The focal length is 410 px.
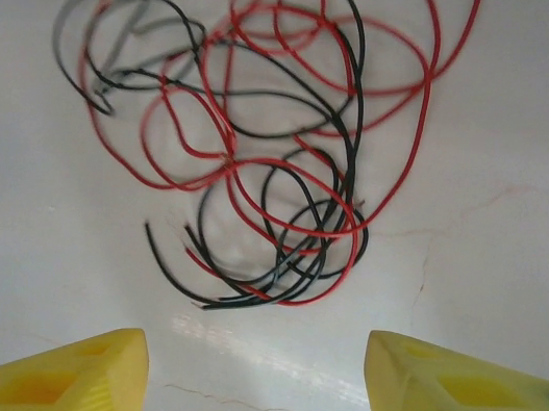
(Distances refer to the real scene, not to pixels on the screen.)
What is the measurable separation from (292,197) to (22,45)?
0.951ft

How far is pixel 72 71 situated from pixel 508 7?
32.3 centimetres

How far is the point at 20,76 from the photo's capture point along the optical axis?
1.169 ft

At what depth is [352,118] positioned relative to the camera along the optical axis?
0.880ft

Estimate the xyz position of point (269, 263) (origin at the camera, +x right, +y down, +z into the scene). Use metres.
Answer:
(-0.004, 0.040, 0.283)

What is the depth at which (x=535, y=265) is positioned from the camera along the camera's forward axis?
9.33 inches

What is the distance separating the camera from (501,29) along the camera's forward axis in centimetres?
24.4

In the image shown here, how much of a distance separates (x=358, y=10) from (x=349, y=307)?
0.633ft

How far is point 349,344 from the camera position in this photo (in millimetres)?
266

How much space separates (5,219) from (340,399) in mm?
323

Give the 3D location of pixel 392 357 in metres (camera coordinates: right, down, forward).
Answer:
(0.022, 0.029, 0.079)

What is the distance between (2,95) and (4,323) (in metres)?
0.210

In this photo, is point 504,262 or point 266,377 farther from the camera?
point 266,377

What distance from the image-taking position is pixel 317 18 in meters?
0.274

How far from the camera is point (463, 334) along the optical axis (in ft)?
0.811

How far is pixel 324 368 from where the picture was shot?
27.0cm

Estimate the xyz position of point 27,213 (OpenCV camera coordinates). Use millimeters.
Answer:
(-220, 7, 351)

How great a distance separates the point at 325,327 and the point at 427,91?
0.162 m

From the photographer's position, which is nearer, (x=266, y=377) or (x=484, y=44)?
(x=484, y=44)

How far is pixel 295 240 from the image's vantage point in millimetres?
278

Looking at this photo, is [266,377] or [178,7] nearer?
[266,377]

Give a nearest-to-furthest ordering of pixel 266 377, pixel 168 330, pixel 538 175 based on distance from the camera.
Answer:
pixel 538 175
pixel 266 377
pixel 168 330

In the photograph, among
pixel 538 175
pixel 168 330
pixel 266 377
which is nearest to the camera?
pixel 538 175
